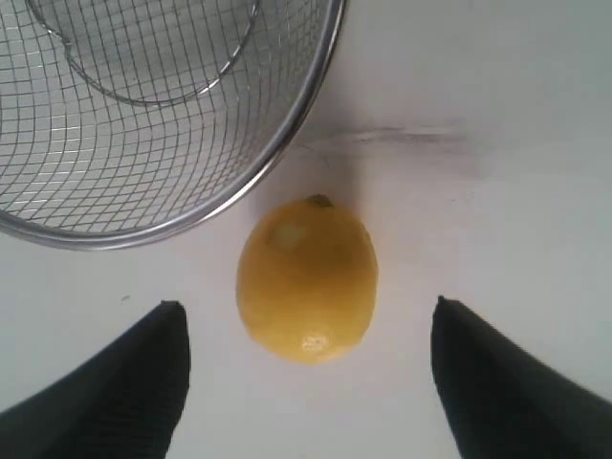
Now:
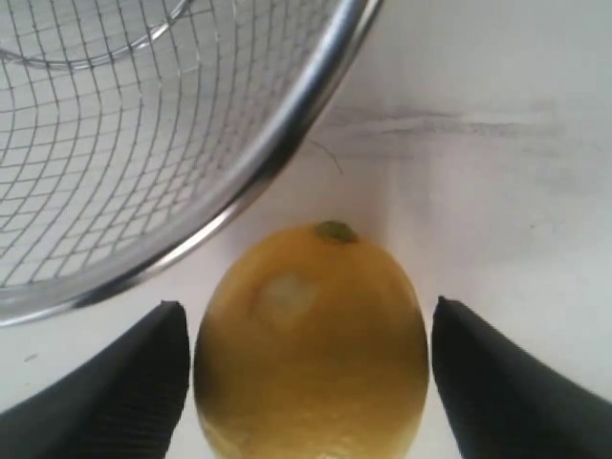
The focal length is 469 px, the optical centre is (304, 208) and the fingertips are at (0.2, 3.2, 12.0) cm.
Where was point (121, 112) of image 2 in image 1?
[191, 132]
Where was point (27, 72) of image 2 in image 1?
[132, 108]
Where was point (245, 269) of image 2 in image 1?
[266, 223]
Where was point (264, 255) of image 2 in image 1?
[277, 215]
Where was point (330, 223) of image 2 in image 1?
[316, 195]
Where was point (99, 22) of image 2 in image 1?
[177, 77]
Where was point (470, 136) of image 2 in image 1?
[409, 142]
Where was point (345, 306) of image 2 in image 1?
[321, 238]
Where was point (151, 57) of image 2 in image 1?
[209, 98]
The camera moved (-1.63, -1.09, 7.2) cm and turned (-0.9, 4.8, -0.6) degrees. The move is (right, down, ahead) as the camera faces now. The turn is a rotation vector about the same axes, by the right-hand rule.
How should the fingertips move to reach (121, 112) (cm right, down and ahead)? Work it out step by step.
In image 1: (191, 132)
Lens distortion: small
With the camera's turn undone = (191, 132) rotated by (0.9, -4.8, 0.6) degrees = (149, 121)
Disparity in x = 149 − 121 = 28 px
Pixels from centre = 149 − 304 = -155 px
Depth = (focal length × move right − pixels from centre × move ahead) ÷ disparity = (469 × (-1.63) − (-155) × 7.2) ÷ 28 = (-764.47 − (-1116)) ÷ 28 = 351.53 ÷ 28 = 12.6 cm
Right of the camera = (x − centre x) × depth ÷ focal length = (121 − 304) × 12.6 ÷ 469 = -4.9 cm
Down from the camera = (y − centre y) × depth ÷ focal length = (112 − 208) × 12.6 ÷ 469 = -2.6 cm
From the fingertips = (right, down, depth) − fingertips = (-4.9, -2.6, 12.6) − (0.2, 3.2, 12.0) = (-5.1, -5.8, 0.6) cm
Is that point where the fingertips would close? no
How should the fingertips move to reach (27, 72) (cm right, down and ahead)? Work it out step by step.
In image 1: (132, 108)
Lens distortion: small
With the camera's turn undone = (132, 108) rotated by (0.9, -4.8, 0.6) degrees = (86, 95)
Disparity in x = 86 − 27 = 59 px
Pixels from centre = 86 − 304 = -218 px
Depth = (focal length × move right − pixels from centre × move ahead) ÷ disparity = (469 × (-1.63) − (-218) × 7.2) ÷ 59 = (-764.47 − (-1569.6)) ÷ 59 = 805.13 ÷ 59 = 13.6 cm
Right of the camera = (x − centre x) × depth ÷ focal length = (27 − 304) × 13.6 ÷ 469 = -8.0 cm
Down from the camera = (y − centre y) × depth ÷ focal length = (72 − 208) × 13.6 ÷ 469 = -3.9 cm
From the fingertips = (right, down, depth) − fingertips = (-8.0, -3.9, 13.6) − (0.2, 3.2, 12.0) = (-8.2, -7.1, 1.6) cm
Is that point where the fingertips would close? no
